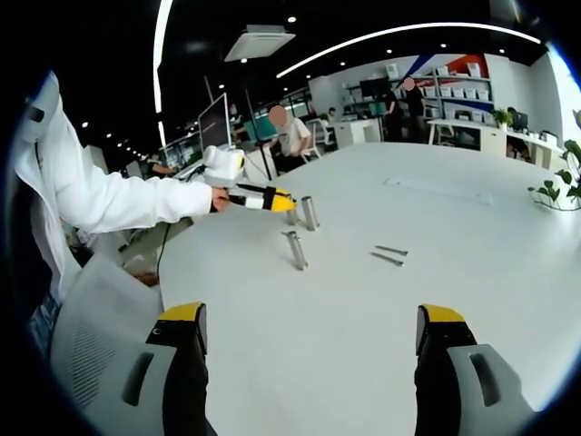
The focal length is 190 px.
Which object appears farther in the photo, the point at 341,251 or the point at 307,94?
the point at 307,94

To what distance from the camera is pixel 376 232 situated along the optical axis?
31.3 cm

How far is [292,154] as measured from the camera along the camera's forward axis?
222.6 centimetres

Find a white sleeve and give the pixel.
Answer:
(117, 205)

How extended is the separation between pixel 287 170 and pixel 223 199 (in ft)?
6.96

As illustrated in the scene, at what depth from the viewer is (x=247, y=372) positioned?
0.15 meters

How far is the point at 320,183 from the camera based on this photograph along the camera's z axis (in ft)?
1.95

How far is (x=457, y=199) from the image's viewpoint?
0.32 metres

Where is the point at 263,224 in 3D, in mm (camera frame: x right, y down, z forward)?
(-87, 5, 440)

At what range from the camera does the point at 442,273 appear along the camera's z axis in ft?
0.65

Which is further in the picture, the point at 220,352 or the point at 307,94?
the point at 307,94

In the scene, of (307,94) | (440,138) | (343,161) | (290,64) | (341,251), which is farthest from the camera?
(307,94)

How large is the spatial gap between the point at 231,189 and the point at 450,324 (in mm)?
354

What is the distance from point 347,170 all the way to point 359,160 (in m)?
0.14

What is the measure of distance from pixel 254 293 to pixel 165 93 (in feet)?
15.34

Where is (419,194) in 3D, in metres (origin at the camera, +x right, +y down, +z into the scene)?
(0.272, -0.064, 0.383)

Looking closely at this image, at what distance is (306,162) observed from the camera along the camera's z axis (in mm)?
2323

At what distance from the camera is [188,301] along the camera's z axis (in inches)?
10.58
